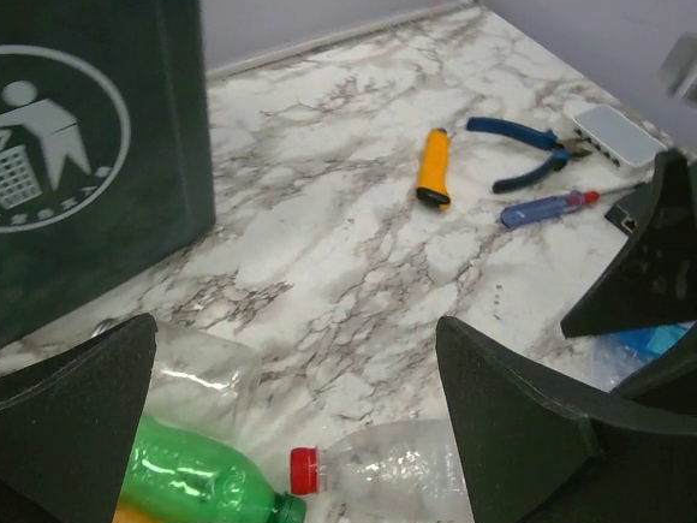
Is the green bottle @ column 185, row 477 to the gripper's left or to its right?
left
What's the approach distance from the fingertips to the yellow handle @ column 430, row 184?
approximately 12.6 inches
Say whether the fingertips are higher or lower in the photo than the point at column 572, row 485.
higher
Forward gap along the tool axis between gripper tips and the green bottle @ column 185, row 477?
approximately 0.5 inches
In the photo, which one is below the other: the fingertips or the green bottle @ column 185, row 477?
the green bottle @ column 185, row 477
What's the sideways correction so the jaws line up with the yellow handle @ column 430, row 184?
right by 5.2 inches
